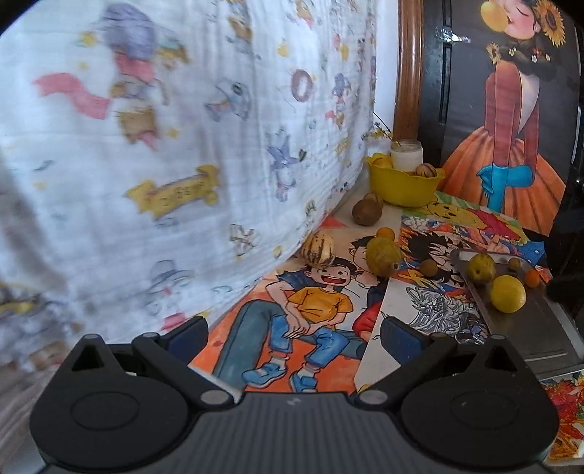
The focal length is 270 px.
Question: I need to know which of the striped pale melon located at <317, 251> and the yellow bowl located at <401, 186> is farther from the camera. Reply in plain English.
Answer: The farther one is the yellow bowl.

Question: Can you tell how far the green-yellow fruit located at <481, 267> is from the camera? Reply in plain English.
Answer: The green-yellow fruit located at <481, 267> sits about 342 mm away.

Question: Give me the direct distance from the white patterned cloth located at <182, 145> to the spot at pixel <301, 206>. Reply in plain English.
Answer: Best guess: 177 mm.

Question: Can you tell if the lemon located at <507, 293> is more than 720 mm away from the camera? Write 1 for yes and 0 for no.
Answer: 0

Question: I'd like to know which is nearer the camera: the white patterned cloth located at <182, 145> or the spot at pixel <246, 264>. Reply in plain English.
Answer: The white patterned cloth located at <182, 145>.

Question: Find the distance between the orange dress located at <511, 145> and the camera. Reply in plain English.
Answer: Close to 697 mm.

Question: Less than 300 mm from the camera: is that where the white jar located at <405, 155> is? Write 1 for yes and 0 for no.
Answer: 0

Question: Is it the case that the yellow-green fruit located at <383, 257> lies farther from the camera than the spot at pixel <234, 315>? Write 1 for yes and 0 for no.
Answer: 1

